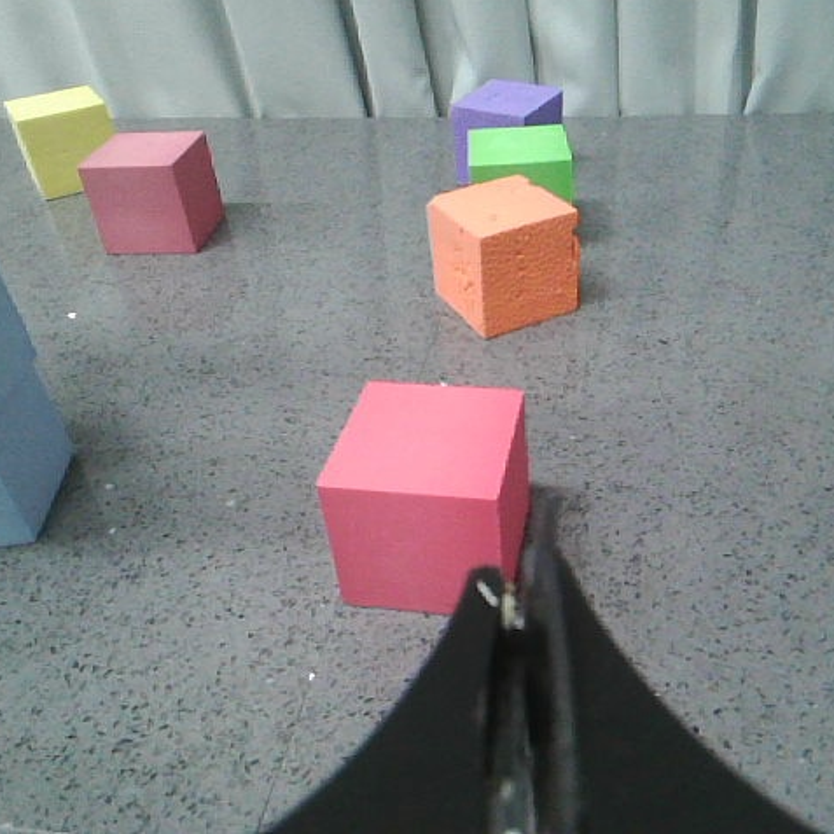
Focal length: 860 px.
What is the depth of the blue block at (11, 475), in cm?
35.1
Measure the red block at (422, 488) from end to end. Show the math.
Physical size ≈ 8.2 cm
Endpoints: (416, 609), (428, 384)
Apparent size = √((428 - 416)² + (609 - 384)²) = 225 px
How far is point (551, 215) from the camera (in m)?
0.444
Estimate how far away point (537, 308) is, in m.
0.469
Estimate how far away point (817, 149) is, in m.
0.656
